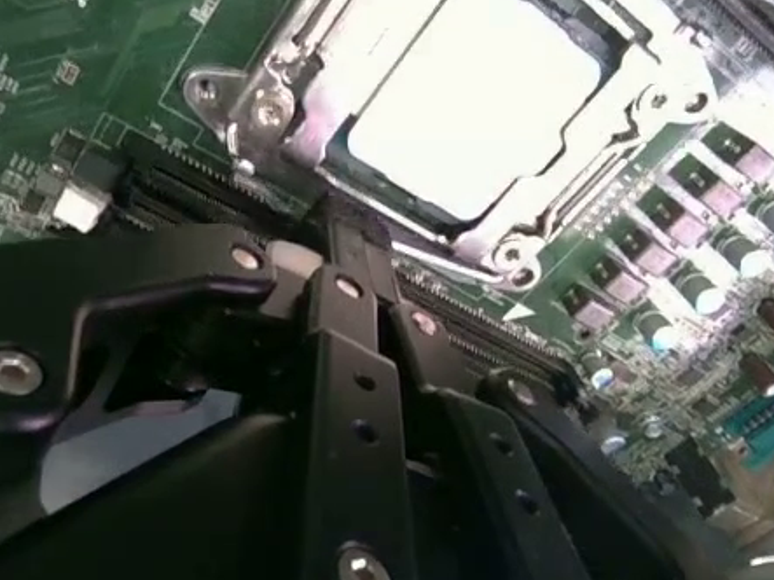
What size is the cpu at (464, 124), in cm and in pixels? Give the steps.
Actual size ≈ 4.4 cm
Edges: (413, 194), (544, 17)
Apparent size = √((544 − 413)² + (194 − 17)²) = 220 px
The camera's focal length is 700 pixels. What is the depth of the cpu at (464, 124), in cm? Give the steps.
Depth = focal length × actual size ÷ apparent size = 700 × 4.4 ÷ 220 = 14.0 cm
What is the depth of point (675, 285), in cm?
18.9
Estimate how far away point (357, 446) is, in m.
0.082
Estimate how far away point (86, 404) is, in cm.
9.6
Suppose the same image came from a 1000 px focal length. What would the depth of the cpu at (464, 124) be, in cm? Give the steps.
Depth = focal length × actual size ÷ apparent size = 1000 × 4.4 ÷ 220 = 20.0 cm
